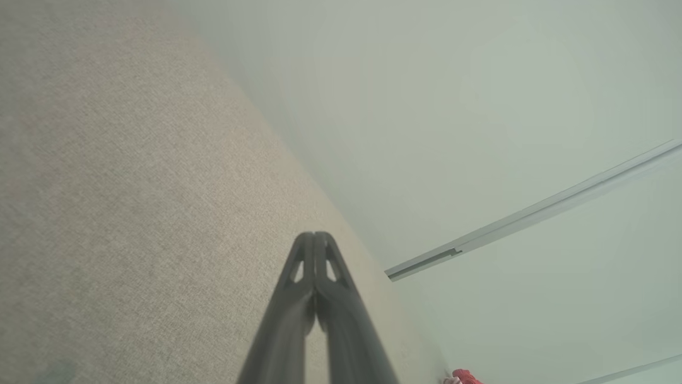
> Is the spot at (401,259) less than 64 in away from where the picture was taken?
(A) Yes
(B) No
(A) Yes
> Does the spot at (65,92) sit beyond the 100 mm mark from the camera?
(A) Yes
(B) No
(A) Yes
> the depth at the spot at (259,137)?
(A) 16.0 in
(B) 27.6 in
(A) 16.0 in
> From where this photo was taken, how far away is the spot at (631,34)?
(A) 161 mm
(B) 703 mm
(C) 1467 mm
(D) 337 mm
(B) 703 mm
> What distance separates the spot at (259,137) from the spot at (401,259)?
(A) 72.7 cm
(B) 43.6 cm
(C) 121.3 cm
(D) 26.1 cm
(A) 72.7 cm
